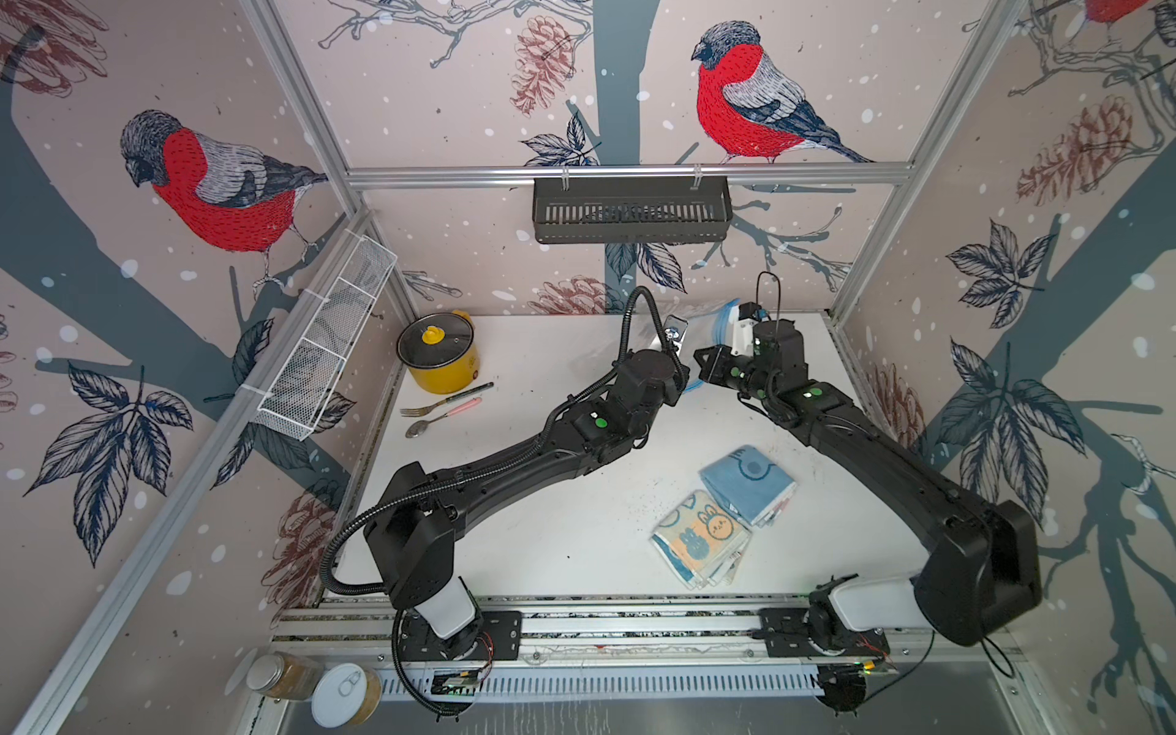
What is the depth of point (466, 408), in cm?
103.4
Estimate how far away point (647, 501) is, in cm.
90.0
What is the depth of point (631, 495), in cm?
90.6
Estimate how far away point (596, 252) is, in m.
1.128
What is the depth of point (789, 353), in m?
0.611
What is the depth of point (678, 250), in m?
1.124
